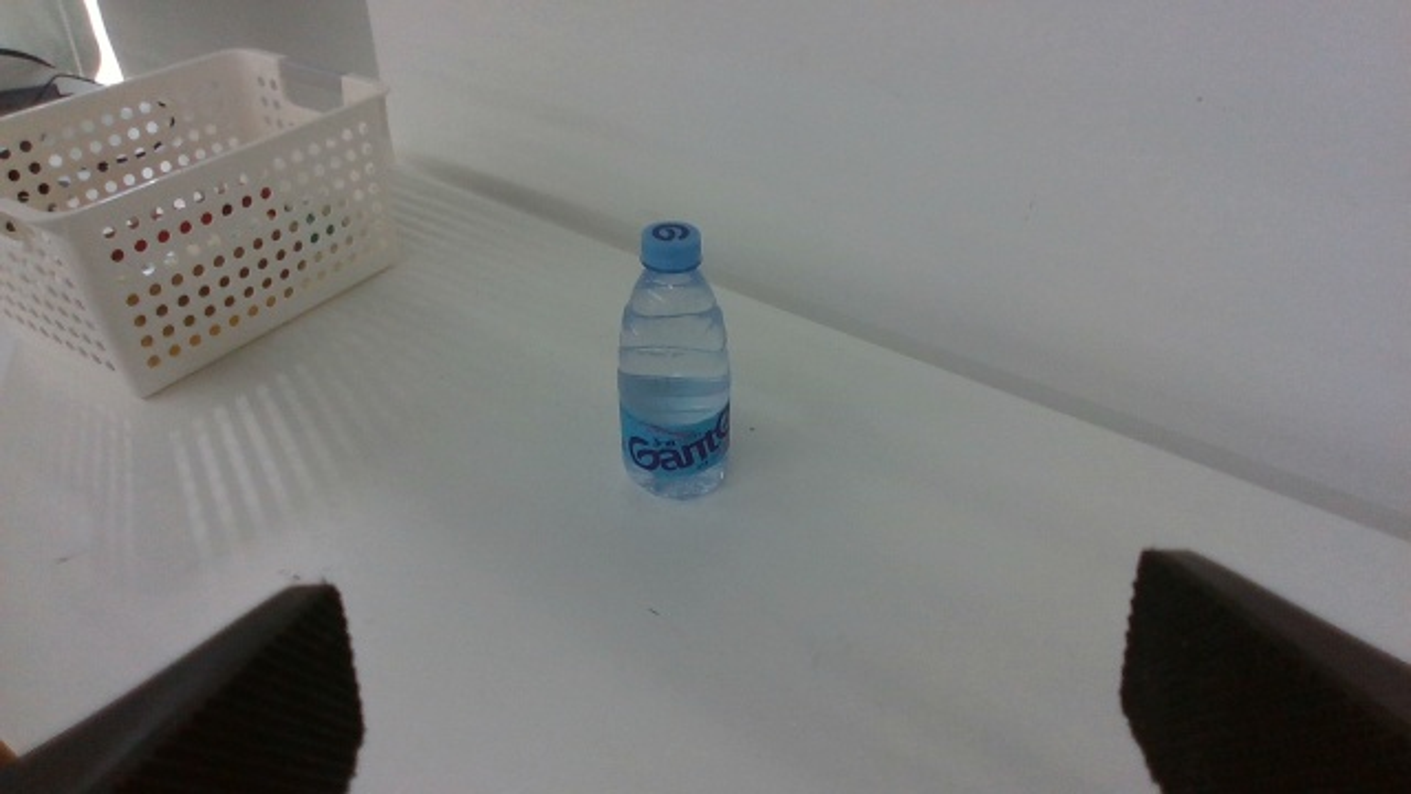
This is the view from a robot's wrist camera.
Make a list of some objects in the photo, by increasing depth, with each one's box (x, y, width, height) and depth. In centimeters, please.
1. clear plastic water bottle: [617, 223, 113, 275]; 54.2 cm
2. white plastic basket: [0, 51, 397, 344]; 62.9 cm

